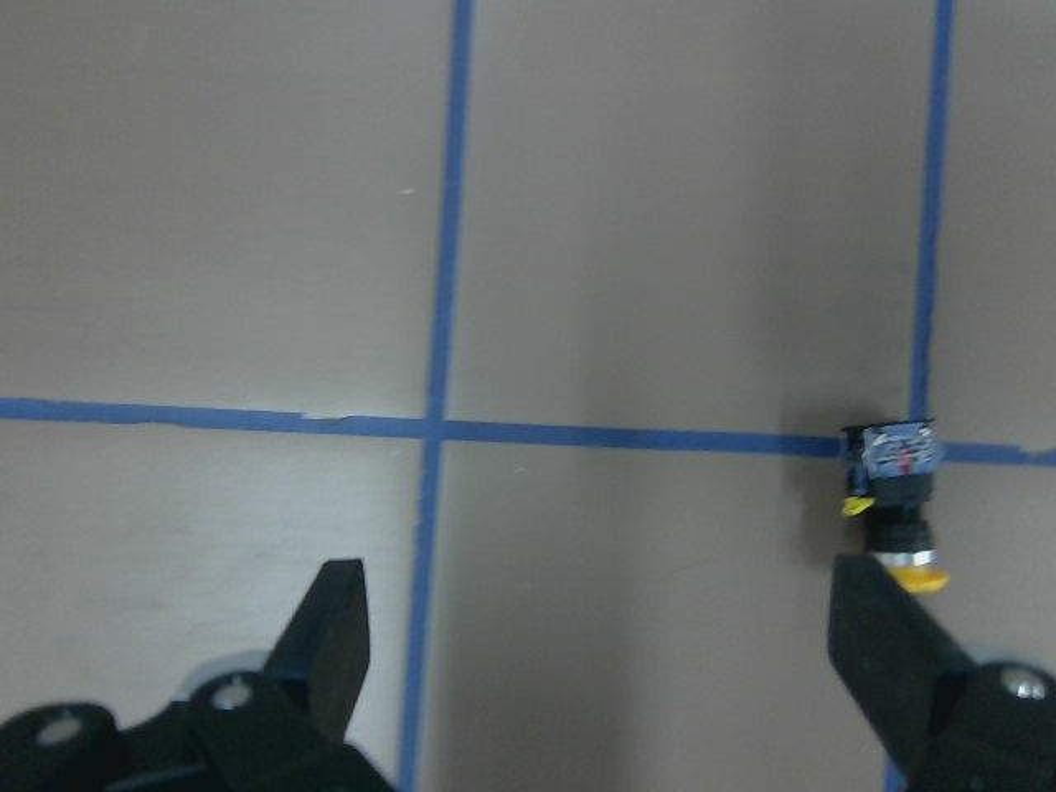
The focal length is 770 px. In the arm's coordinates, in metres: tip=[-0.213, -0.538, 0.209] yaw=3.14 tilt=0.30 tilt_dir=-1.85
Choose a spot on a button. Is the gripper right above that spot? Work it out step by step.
Button: pixel (891, 495)
Spot straight below the gripper: (540, 508)
Error right in the image ≈ 0.162 m
Error up in the image ≈ 0.005 m
Image right, in the arm's axes = (cos(yaw), sin(yaw)) = (cos(3.14), sin(3.14)) = (-1.000, 0.002)
Image up, in the arm's axes = (-sin(yaw), cos(yaw)) = (-0.002, -1.000)
Move = error right * image right + error up * image up = 0.162 * (-1.000, 0.002) + 0.005 * (-0.002, -1.000) = (-0.162, -0.005) m
Goal = tip + move = (-0.213, -0.538) + (-0.162, -0.005) = (-0.375, -0.543) m
Distance to move = sqrt((-0.162)^2 + (-0.005)^2) = 0.162 m
Lined up (within 0.02 m)? 0.162 >= 0.02, so no
